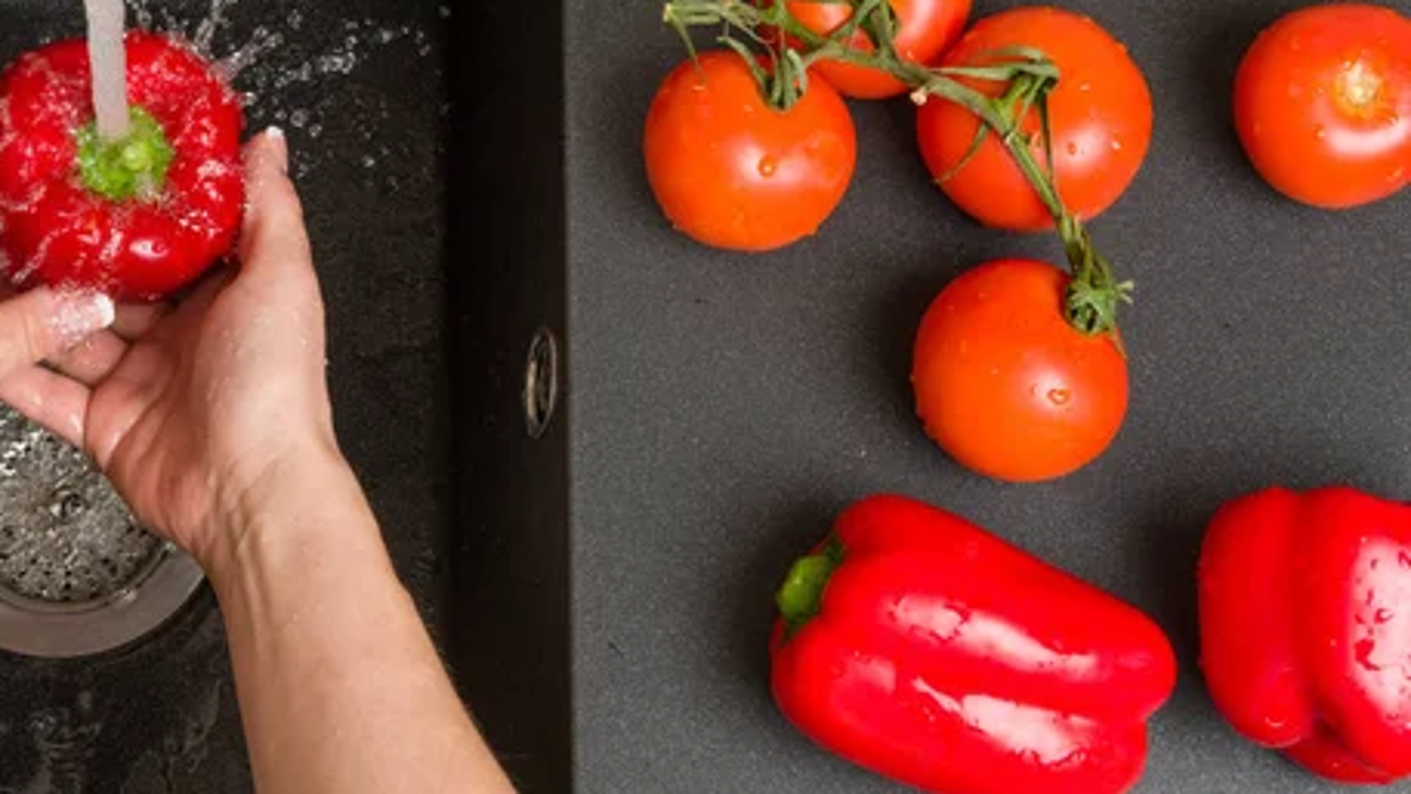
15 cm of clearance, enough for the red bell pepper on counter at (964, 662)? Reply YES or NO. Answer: YES.
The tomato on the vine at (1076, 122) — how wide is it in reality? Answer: Approximately 6.8 cm.
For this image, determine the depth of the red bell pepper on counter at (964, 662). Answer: Approximately 79.3 cm.
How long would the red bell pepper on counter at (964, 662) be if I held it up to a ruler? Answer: Approximately 11.4 cm.
